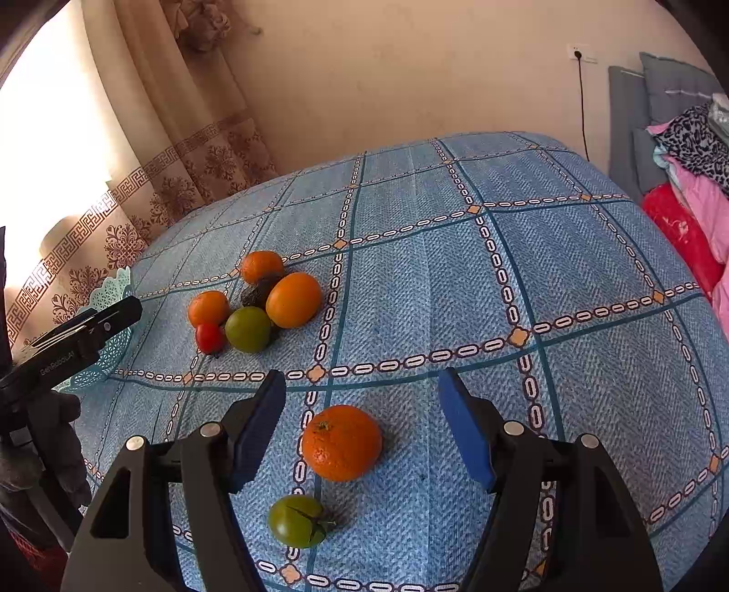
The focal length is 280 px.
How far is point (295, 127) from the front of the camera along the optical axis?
1052mm

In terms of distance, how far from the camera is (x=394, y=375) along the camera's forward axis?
0.528 feet

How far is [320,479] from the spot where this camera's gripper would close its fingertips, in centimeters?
6.5

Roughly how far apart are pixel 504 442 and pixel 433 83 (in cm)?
124.9

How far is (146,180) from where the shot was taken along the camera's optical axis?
0.52m

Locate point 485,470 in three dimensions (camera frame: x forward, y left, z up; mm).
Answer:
(64, -35, -49)

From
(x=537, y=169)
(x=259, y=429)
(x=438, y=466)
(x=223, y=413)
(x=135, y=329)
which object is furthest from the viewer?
(x=135, y=329)

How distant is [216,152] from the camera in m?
0.76

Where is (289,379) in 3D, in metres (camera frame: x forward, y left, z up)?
(0.181, 0.049, -0.053)

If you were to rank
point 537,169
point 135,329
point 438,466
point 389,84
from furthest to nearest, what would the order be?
point 389,84 > point 135,329 > point 537,169 > point 438,466

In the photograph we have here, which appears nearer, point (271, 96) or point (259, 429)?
point (259, 429)

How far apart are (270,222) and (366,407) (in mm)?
281

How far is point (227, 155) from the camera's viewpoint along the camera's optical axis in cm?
79.2

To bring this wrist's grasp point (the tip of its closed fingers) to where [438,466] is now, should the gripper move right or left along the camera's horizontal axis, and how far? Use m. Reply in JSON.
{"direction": "right", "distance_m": 0.036}

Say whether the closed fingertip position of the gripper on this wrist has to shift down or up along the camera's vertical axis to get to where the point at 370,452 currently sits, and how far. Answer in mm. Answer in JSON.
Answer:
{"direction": "down", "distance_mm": 34}

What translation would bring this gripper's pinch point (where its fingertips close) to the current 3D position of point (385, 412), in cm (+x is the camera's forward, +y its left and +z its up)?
(1.8, -1.2, -2.6)

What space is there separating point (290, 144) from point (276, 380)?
128.7 cm

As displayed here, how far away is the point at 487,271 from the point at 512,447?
14.4 cm

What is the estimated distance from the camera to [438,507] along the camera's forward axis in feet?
0.34

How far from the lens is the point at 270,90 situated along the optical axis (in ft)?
3.00

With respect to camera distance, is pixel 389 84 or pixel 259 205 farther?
pixel 389 84

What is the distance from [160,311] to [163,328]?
0.135ft

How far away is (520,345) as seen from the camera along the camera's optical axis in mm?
141

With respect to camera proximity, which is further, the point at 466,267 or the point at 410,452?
the point at 466,267

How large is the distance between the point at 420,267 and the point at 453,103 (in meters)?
1.12

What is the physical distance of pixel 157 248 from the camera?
0.46 metres

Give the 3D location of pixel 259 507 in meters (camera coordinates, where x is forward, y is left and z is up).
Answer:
(0.123, 0.060, -0.121)
